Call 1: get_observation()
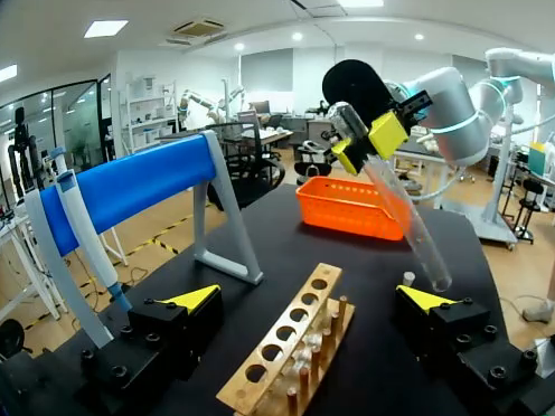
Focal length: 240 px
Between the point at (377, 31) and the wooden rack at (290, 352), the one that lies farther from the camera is the point at (377, 31).
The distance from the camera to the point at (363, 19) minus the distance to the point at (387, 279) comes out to 2.2 m.
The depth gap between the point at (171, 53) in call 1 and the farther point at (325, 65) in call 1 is 0.7 m.
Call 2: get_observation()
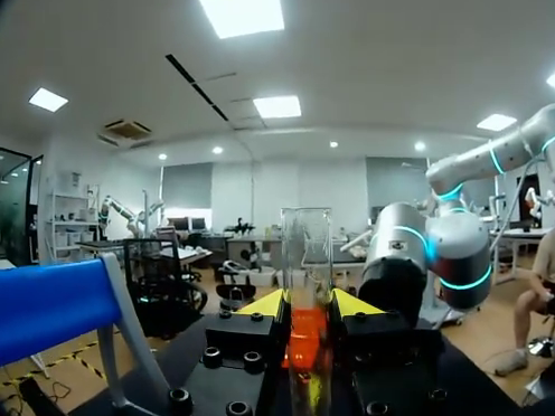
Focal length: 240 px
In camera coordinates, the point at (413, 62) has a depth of 1.8 m.
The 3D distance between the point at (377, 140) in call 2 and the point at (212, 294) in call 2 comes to 3.9 m.
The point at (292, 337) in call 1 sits 0.2 m from the camera.
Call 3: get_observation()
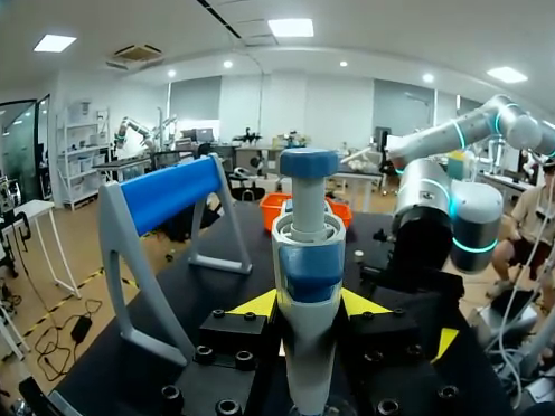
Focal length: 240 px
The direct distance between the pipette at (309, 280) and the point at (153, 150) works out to 3.0 m.
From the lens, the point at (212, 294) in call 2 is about 3.2 m away.
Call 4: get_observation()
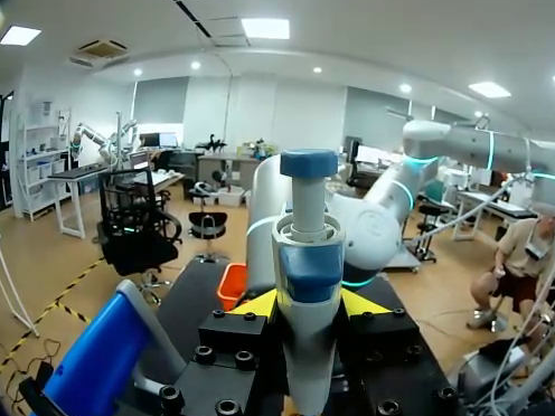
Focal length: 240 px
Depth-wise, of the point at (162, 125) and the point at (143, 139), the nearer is the point at (143, 139).
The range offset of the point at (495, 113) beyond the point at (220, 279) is 2.5 m.
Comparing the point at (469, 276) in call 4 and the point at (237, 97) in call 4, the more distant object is the point at (237, 97) in call 4.
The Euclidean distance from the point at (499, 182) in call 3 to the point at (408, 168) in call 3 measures 3.3 m.
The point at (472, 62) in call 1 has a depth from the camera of 3.0 m.
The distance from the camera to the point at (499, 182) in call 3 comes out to 2.2 m.
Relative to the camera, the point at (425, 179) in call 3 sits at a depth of 0.3 m.
